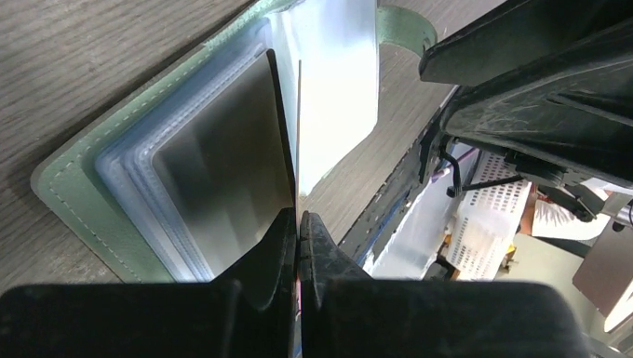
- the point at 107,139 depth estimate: 9.9 centimeters
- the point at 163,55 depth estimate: 10.8 centimeters
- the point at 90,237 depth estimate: 10.5 centimeters
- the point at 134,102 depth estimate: 10.2 centimeters
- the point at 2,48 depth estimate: 7.5 centimeters
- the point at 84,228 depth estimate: 10.3 centimeters
